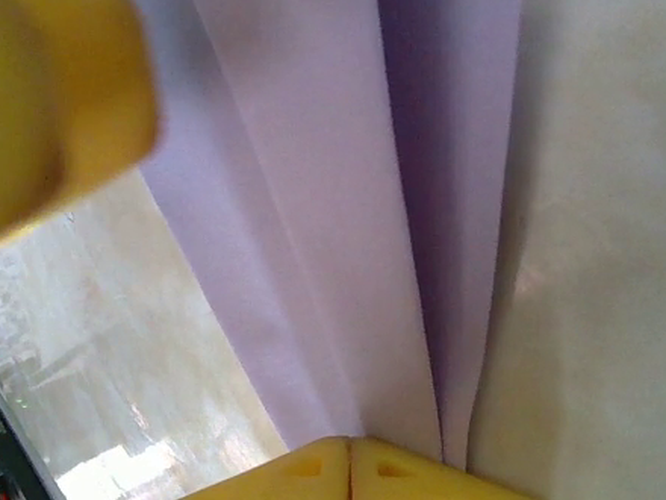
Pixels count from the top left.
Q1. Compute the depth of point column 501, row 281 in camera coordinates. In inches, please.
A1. 2.6 inches

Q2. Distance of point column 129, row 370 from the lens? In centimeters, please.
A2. 17.2 centimeters

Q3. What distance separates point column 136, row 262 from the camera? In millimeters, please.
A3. 146 millimeters

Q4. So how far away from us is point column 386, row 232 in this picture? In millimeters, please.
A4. 79 millimeters

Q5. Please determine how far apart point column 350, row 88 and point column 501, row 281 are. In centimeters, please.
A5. 3.1 centimeters

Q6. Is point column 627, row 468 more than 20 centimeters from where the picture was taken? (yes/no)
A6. no

